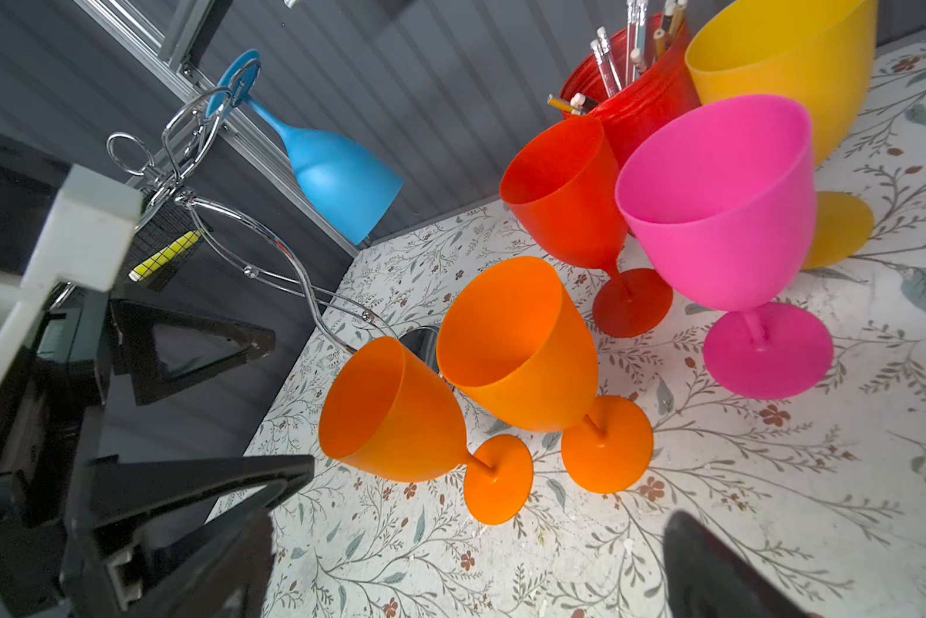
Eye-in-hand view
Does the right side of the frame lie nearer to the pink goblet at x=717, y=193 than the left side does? yes
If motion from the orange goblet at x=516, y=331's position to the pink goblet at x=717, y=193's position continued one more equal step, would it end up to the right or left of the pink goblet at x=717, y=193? right
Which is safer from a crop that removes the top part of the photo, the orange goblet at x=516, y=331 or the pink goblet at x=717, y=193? the orange goblet
